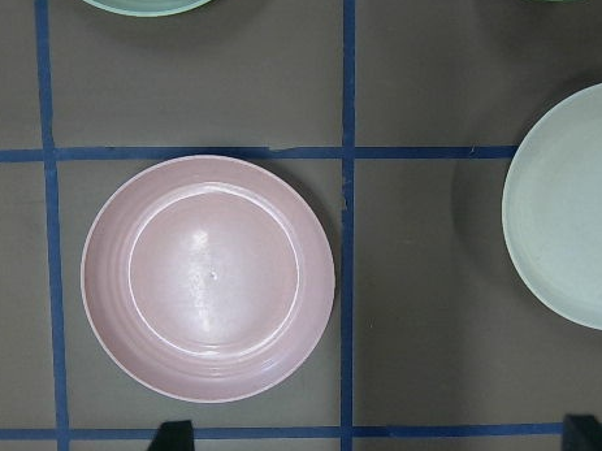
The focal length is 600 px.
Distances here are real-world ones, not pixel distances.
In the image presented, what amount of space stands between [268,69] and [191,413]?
0.975ft

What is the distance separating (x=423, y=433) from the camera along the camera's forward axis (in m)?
0.519

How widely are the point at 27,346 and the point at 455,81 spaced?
41.7cm

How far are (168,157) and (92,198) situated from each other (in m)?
0.070

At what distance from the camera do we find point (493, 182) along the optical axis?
0.489 m

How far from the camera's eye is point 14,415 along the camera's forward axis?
52.6 cm

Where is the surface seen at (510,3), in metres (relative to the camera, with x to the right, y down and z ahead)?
(0.166, -0.177, 0.470)

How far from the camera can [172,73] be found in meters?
0.485

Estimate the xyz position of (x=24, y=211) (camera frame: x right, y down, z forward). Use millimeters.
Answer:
(-226, -12, 502)

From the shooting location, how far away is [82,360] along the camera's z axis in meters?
0.519

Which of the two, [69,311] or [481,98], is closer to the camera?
[481,98]

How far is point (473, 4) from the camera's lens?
0.471 metres

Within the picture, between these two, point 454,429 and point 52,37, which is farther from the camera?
point 454,429

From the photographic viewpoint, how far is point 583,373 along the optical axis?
1.666 feet

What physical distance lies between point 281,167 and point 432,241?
13.9 centimetres

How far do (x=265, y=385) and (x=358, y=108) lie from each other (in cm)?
23.7

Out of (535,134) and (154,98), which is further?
(154,98)

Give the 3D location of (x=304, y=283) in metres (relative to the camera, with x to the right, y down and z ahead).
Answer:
(0.003, 0.048, 0.498)

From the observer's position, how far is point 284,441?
52.4 cm

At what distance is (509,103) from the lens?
48.0 centimetres

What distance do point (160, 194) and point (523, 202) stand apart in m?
0.291
